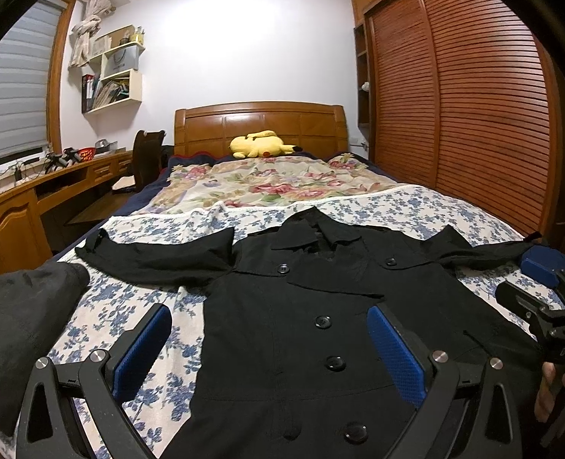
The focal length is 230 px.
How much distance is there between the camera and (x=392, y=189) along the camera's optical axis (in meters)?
0.814

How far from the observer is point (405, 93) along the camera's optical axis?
42.58 inches

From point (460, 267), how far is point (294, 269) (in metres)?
0.366

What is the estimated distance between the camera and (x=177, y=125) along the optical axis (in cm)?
159.5

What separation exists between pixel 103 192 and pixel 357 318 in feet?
5.559

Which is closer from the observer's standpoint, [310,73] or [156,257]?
[156,257]

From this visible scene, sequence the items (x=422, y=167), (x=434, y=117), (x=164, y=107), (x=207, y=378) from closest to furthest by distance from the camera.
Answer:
(x=207, y=378) → (x=434, y=117) → (x=422, y=167) → (x=164, y=107)

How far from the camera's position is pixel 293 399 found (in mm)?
175

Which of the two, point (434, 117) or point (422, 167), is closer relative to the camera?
point (434, 117)

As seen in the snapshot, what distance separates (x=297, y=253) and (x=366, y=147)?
174.0cm

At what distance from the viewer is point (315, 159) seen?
63.54 inches

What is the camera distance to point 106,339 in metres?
0.229

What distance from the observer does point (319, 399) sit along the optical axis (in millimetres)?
174

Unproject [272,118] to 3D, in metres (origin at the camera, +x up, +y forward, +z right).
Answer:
(0.853, 1.672, -0.071)

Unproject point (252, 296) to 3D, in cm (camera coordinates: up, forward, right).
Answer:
(-9.0, 30.7, -4.0)

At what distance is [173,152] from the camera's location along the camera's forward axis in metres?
1.622

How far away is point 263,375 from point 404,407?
14.7 centimetres

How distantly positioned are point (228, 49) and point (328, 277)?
77.46 inches

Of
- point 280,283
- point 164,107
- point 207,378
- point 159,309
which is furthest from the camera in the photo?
point 164,107

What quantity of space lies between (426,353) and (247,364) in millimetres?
197

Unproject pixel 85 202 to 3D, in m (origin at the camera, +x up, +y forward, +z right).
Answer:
(0.186, 1.069, -1.209)

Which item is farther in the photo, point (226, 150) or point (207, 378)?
point (226, 150)

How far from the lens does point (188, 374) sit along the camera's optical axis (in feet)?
0.661
